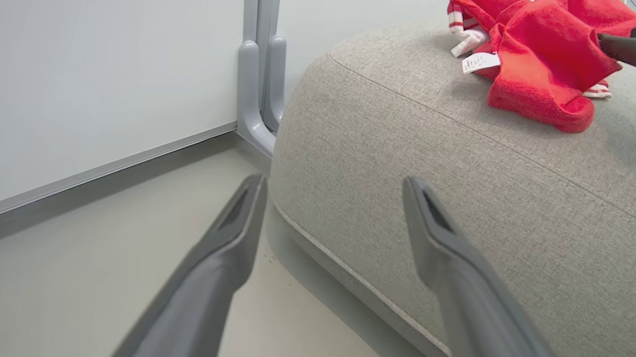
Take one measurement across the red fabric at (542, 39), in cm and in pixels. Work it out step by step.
Real span ≈ 15.7 cm
Edge pixels: (448, 6), (620, 66)
Span in the image = √((620 − 448)² + (66 − 6)²) = 182 px
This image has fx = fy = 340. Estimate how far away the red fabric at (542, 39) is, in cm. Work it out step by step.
Distance from the camera = focal length × real span / span in the image = 340 × 15.7 / 182 = 29.3 cm
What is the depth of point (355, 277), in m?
0.405
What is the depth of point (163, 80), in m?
0.517
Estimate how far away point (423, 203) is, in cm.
9.2
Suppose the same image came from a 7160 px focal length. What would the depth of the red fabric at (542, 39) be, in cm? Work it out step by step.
Distance from the camera = focal length × real span / span in the image = 7160 × 15.7 / 182 = 617.6 cm
